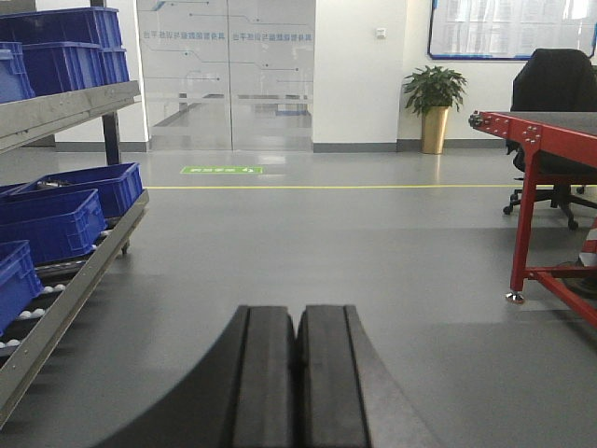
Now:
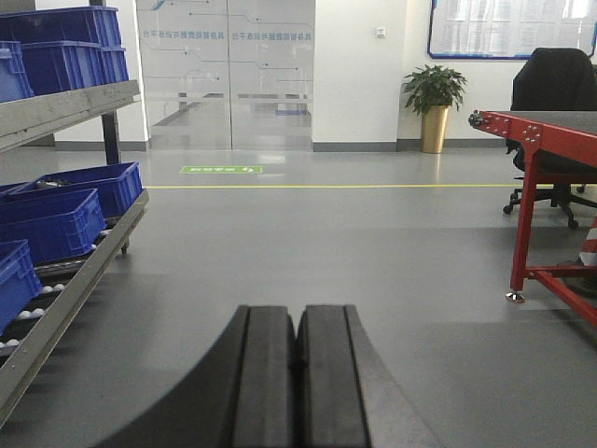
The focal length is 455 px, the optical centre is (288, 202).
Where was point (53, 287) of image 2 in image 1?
[54, 288]
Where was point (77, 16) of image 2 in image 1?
[78, 17]
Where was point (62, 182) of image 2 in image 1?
[63, 182]
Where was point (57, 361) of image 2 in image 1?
[57, 362]
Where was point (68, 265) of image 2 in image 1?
[69, 265]
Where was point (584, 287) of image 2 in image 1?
[584, 287]
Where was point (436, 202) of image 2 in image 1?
[436, 202]
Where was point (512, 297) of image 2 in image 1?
[512, 297]
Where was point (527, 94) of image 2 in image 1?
[527, 95]
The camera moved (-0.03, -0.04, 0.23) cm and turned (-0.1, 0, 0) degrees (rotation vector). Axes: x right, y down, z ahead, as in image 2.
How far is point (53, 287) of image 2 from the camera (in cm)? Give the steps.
Same point in image 1: (54, 288)
Lens distortion: small
Without the rotation = (54, 288) rotated by (0.1, 0, 0) degrees = (54, 287)
Parallax in x = 54 - 53 = 1 px, too small to triangulate
Depth: about 135.3 cm
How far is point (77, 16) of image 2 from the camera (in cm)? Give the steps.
Same point in image 1: (78, 17)
Lens distortion: small
Without the rotation = (78, 17) rotated by (0.1, 0, 0) degrees = (78, 16)
Parallax in x = 78 - 77 = 1 px, too small to triangulate
Depth: about 175.4 cm
